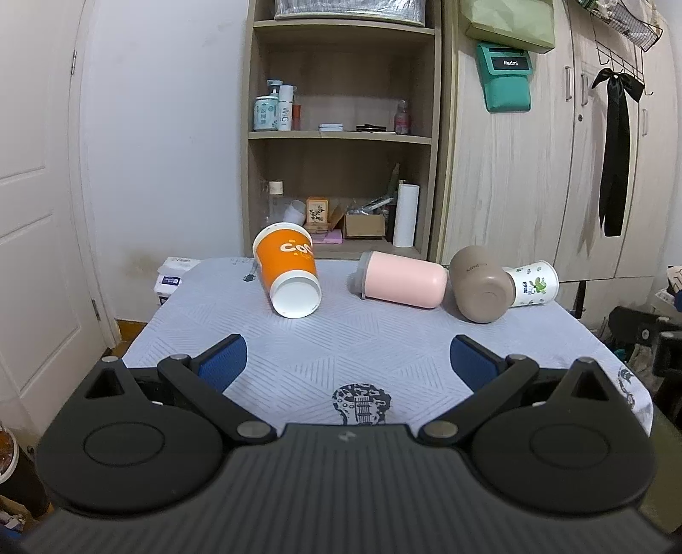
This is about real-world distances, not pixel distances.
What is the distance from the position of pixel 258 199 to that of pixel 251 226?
0.089 m

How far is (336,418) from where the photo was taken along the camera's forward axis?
23.1 centimetres

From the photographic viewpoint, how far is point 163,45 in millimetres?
841

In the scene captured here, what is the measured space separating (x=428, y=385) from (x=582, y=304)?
3.098ft

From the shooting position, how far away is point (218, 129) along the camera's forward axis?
0.989 m

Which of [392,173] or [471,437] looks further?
[392,173]

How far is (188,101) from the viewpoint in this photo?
941 millimetres

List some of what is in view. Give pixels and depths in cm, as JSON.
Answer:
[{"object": "orange cup", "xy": [288, 271], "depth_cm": 35.7}, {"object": "table", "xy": [384, 341], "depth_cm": 33.7}]

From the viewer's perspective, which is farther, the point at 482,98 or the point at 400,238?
the point at 400,238

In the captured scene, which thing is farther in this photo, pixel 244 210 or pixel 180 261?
pixel 180 261

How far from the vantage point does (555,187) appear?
70.9 centimetres

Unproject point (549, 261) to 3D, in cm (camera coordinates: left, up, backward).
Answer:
(-60.0, 0.3, -79.1)

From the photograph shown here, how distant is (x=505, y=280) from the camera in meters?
0.349

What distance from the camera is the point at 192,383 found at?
0.261 feet

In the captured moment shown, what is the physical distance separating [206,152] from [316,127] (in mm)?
415

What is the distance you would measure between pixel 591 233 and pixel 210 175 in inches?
51.19

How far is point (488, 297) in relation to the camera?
35.2 cm

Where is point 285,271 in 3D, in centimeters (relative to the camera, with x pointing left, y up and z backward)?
(6.7, -1.0, -35.9)
